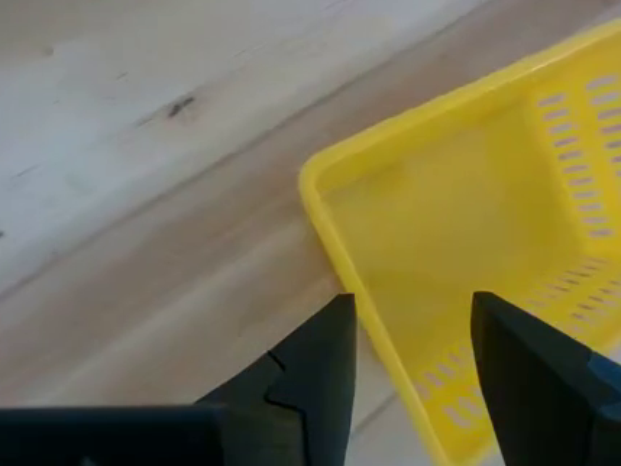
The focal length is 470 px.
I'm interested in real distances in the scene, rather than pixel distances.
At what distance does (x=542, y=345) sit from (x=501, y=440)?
0.078ft

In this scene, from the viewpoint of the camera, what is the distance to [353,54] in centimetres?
19.8

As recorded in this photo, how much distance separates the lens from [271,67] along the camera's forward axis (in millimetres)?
188

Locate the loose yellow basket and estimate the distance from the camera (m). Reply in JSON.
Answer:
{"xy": [511, 229], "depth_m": 0.219}

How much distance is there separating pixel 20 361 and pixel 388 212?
142 mm

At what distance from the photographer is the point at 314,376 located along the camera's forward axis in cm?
6.7

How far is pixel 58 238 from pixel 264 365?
12.5 centimetres

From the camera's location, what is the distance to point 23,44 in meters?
0.166

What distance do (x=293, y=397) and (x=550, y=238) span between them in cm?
20.7

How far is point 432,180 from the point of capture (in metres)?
0.207

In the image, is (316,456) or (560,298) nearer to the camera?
(316,456)

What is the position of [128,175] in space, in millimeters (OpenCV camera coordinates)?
(-63, -20, 174)

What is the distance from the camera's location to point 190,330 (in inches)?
7.09

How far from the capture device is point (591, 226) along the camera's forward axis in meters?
0.221

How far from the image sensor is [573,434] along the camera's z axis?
5.9cm

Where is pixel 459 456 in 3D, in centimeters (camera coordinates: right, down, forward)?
(4.8, 7.3, 14.6)

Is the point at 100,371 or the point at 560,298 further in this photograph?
the point at 560,298
